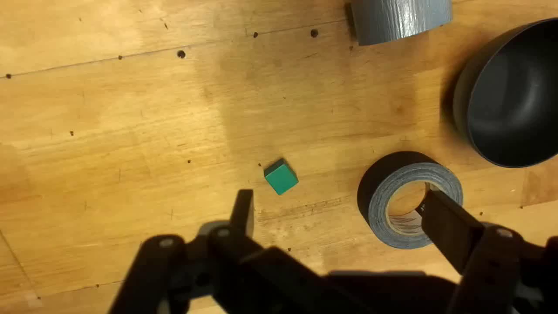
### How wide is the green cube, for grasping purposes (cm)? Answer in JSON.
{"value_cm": 3.4}

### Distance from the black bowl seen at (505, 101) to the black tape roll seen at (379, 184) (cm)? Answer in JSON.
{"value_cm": 20.8}

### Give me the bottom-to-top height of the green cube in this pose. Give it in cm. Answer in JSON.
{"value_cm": 2.6}

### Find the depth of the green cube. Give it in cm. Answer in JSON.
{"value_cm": 41.2}

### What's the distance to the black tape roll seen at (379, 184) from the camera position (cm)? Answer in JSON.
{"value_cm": 40.7}

